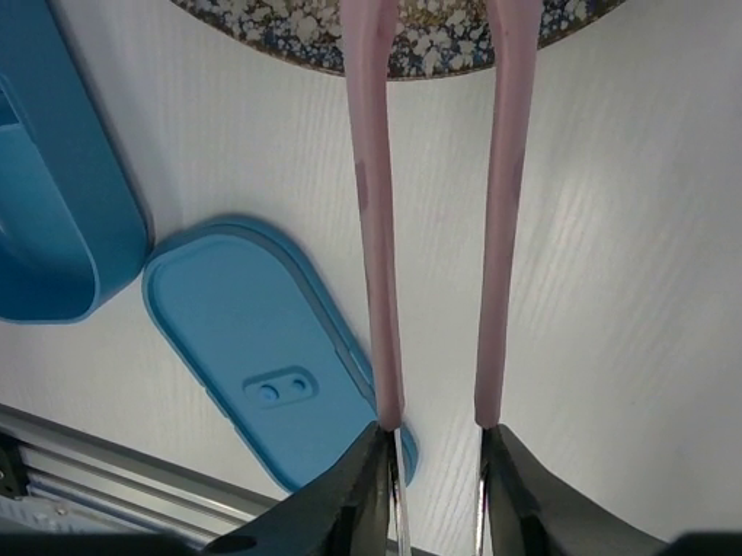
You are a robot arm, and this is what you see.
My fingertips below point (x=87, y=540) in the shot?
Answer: no
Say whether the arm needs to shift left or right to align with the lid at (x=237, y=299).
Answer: left
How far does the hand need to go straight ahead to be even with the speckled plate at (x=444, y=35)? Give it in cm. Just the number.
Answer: 12.4
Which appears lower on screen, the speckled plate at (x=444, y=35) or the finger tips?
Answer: the finger tips
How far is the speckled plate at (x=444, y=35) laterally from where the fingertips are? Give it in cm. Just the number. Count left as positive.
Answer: -0.2
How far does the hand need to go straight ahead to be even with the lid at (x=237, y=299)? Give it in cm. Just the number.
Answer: 12.5
